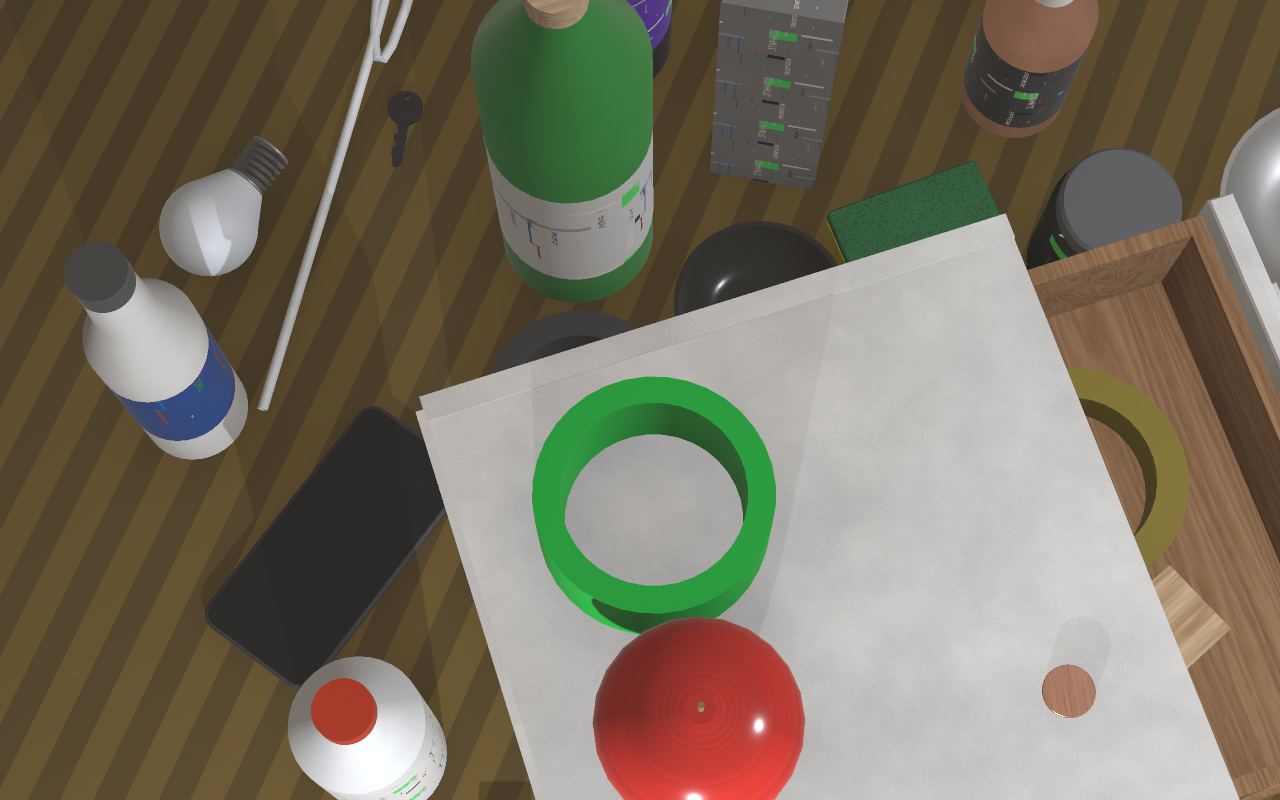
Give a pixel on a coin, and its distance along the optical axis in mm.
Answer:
(1068, 691), 897 mm

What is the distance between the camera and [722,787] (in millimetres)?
822

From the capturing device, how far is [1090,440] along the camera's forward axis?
3.051 feet

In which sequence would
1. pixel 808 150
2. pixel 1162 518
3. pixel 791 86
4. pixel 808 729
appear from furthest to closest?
pixel 808 150, pixel 791 86, pixel 1162 518, pixel 808 729

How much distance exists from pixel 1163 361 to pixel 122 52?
651 millimetres

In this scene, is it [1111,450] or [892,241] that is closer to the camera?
[1111,450]

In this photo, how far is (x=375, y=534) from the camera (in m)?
1.211

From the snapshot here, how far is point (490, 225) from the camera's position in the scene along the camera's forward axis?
1272 mm

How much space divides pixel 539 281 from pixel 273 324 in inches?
6.19

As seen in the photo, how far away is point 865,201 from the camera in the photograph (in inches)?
48.75

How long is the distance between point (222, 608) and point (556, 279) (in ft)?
0.855

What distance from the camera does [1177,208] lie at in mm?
1167

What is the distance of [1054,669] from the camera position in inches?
35.43

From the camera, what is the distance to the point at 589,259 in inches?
46.89

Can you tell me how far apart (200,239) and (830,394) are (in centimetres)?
44.0

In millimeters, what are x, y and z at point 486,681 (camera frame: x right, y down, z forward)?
(-85, 155, 1195)

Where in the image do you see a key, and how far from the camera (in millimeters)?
(403,119), 1288 millimeters

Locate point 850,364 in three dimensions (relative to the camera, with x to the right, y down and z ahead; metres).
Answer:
(0.091, -0.015, 0.940)

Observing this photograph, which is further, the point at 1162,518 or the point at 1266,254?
the point at 1266,254
